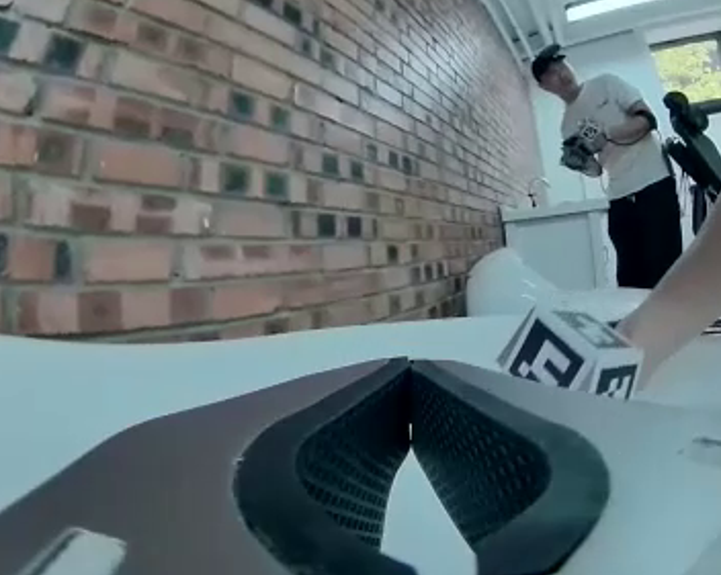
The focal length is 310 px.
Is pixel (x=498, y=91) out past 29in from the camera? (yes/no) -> Yes.
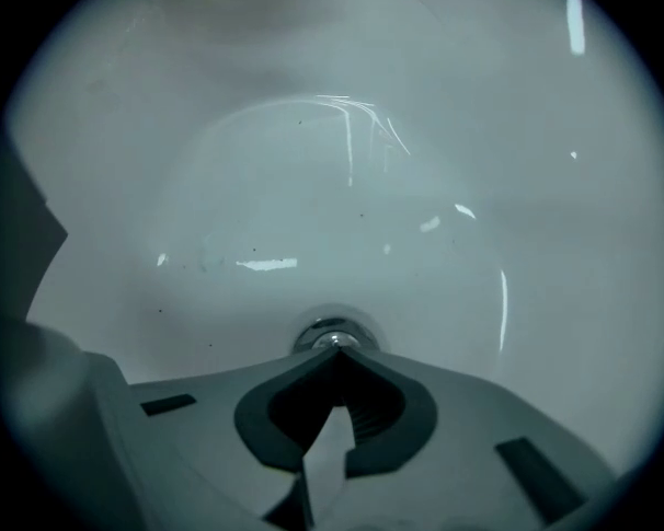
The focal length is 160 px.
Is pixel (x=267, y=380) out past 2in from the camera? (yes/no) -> Yes.
